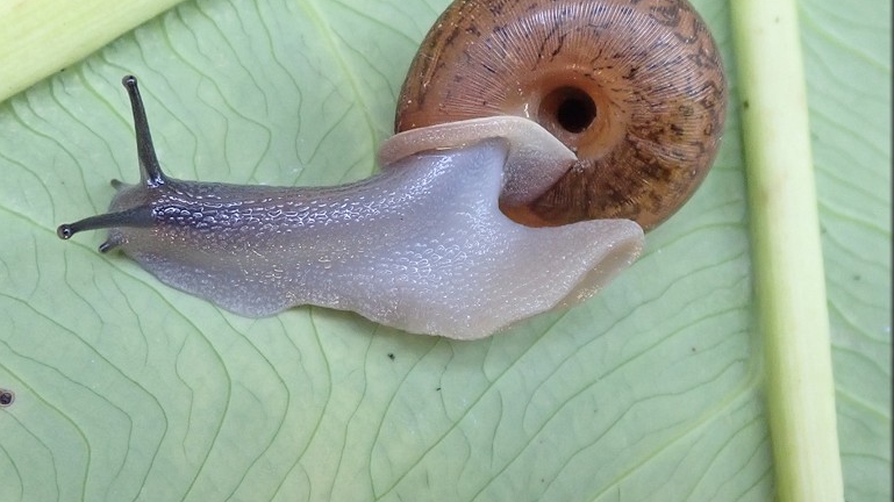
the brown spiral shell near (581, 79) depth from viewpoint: 6.7 cm.
